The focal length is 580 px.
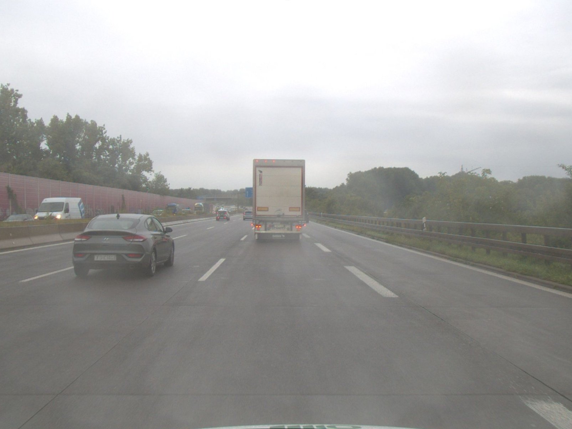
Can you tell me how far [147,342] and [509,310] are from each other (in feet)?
18.6

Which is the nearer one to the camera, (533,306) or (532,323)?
(532,323)

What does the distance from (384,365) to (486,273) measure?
963cm

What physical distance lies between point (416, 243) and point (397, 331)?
58.5 ft

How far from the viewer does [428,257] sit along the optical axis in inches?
775

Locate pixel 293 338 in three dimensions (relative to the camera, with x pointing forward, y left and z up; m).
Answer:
(7.10, -0.10, -1.45)

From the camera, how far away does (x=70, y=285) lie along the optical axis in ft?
37.4

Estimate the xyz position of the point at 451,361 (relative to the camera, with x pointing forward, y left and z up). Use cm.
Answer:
(610, -174, -148)

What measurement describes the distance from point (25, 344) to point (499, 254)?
14.4m

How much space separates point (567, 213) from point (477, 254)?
531 cm

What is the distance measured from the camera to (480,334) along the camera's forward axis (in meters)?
7.38

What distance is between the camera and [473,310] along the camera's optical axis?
9.18 m

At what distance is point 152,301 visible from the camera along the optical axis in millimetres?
9994

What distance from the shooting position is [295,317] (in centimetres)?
854

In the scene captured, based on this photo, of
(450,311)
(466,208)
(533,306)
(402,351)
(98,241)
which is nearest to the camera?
(402,351)

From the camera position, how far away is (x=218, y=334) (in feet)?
24.0

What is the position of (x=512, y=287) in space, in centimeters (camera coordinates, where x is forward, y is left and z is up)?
(1231, -483, -147)

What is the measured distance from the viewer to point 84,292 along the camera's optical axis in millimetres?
11103

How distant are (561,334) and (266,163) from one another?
21118mm

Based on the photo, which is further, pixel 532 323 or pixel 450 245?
pixel 450 245

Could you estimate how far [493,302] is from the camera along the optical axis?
10127mm

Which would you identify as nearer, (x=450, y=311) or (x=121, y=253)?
(x=450, y=311)

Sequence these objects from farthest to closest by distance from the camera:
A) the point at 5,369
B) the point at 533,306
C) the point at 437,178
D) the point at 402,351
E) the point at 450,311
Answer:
the point at 437,178
the point at 533,306
the point at 450,311
the point at 402,351
the point at 5,369
